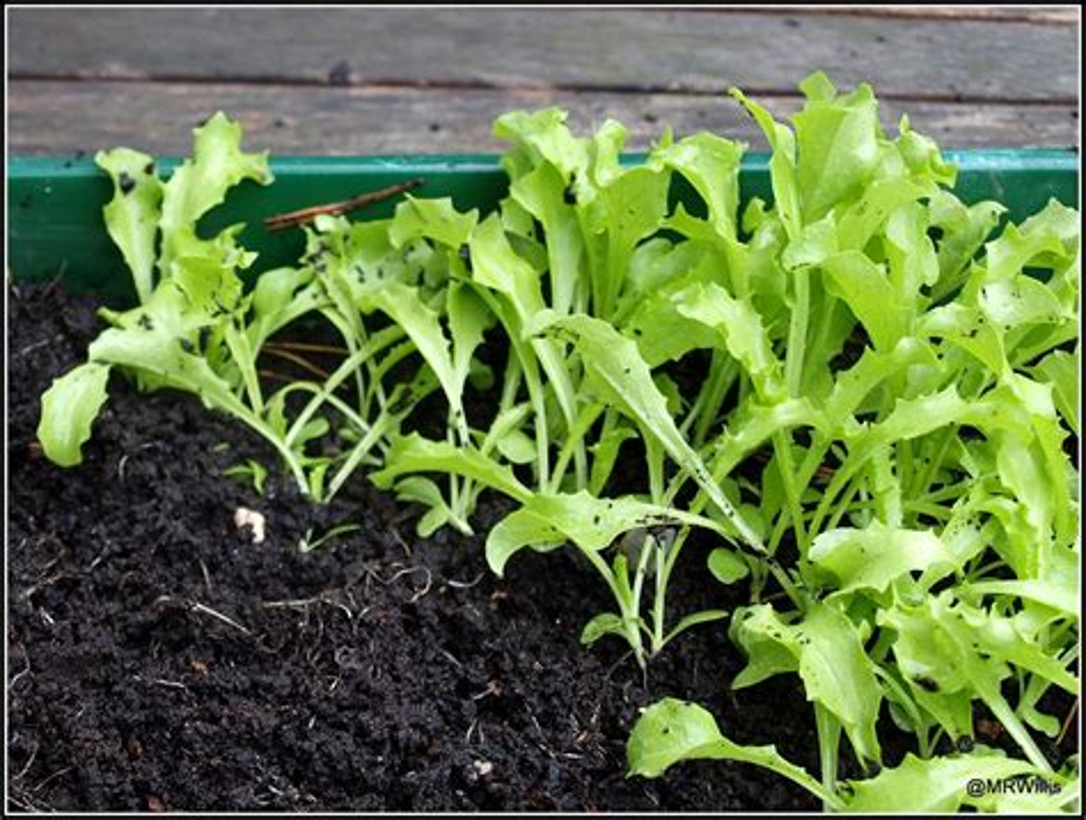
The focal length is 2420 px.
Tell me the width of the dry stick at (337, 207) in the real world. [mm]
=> around 4 millimetres
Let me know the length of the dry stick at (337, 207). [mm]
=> around 54 millimetres
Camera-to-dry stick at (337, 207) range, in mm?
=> around 812 millimetres
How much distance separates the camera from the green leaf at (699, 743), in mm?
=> around 666 millimetres
